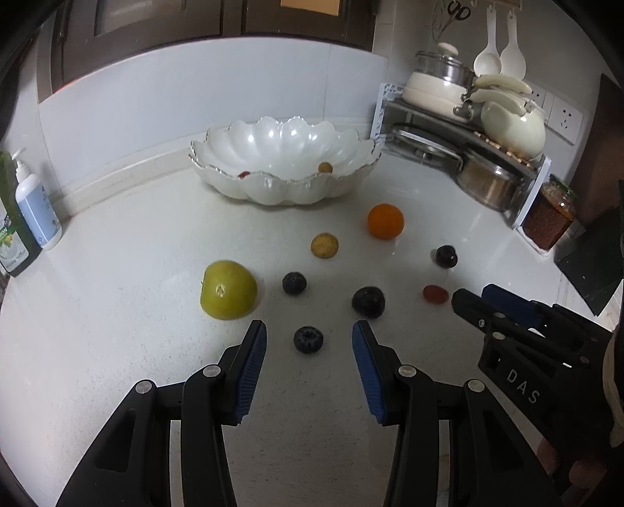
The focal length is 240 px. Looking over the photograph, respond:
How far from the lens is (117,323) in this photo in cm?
17.2

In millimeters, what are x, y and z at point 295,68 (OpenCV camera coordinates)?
(-29, -396, 364)

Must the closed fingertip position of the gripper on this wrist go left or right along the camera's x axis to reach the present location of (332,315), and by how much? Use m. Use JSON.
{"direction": "right", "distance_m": 0.020}

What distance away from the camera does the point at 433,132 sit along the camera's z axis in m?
0.550

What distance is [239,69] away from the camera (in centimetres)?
31.7

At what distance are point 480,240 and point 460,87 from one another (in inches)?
13.20

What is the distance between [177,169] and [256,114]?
190 mm

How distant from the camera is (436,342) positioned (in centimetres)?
18.9

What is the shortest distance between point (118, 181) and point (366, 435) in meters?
0.513

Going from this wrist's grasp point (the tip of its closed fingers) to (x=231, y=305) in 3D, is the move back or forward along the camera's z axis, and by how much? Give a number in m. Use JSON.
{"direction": "forward", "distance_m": 0.036}

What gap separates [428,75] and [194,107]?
0.471 metres

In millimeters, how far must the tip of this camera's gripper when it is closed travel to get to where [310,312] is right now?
75

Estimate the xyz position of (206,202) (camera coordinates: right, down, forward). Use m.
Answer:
(-0.146, -0.087, 0.310)

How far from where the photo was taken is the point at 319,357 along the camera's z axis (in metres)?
0.177

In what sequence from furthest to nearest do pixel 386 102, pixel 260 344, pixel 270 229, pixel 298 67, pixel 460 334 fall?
pixel 386 102
pixel 298 67
pixel 270 229
pixel 460 334
pixel 260 344

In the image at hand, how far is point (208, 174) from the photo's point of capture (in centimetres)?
25.2

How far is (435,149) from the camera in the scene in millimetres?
424

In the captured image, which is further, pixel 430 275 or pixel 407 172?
pixel 407 172

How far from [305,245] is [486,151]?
16.97 inches

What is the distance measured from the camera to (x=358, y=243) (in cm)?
27.1

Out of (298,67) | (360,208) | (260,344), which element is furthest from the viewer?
(298,67)

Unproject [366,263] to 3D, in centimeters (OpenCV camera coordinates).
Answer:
(6.0, -0.1, 25.1)

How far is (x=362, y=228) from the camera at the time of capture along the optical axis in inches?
11.48

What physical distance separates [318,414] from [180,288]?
16.9cm

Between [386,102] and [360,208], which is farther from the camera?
[386,102]

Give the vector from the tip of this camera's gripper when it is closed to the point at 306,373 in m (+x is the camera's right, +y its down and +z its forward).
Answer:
(-0.002, 0.047, 0.036)

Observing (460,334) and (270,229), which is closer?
(460,334)
